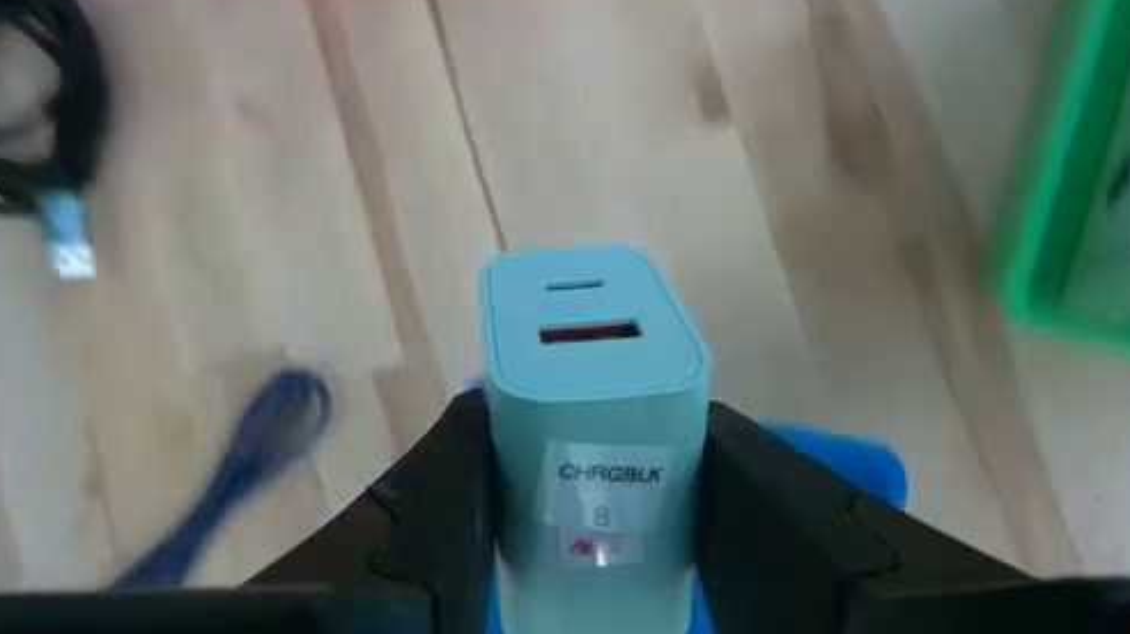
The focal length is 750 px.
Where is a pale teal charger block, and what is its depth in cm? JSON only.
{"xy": [591, 398], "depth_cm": 8.1}
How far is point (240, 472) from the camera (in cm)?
26.9
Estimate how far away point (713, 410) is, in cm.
10.1
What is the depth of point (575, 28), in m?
0.257
